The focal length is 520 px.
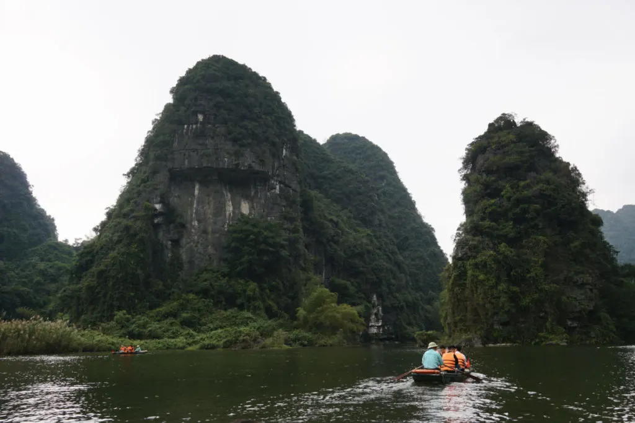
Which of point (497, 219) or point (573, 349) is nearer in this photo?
point (573, 349)

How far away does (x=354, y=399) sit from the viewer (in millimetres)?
12391

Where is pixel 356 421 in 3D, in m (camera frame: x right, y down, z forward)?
(0.74, 3.99, 9.79)

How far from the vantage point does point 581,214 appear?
45781 mm

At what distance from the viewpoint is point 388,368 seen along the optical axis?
21.4 m

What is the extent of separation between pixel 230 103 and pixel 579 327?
137 ft

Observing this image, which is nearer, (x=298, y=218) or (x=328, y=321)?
(x=328, y=321)

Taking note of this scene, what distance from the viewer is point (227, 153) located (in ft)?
180

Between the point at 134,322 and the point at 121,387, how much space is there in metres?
30.7

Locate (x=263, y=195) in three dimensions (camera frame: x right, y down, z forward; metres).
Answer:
(-6.03, -1.81, 57.97)

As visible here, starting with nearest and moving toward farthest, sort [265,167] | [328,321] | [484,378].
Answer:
[484,378], [328,321], [265,167]

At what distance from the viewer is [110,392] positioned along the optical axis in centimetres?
1359

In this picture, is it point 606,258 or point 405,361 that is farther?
point 606,258

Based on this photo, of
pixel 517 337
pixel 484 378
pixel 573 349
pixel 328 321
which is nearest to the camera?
pixel 484 378

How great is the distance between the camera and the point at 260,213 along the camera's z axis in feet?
187

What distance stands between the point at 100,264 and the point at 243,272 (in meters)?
13.5

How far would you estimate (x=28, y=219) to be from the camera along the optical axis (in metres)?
75.8

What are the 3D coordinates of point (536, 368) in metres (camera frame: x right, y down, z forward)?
(8.00, 5.76, 18.88)

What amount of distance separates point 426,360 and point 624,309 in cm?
3474

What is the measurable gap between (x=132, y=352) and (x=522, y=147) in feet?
127

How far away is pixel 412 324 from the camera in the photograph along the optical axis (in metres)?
76.1

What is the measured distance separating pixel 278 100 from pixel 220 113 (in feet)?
32.1

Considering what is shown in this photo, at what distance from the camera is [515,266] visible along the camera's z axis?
139 feet
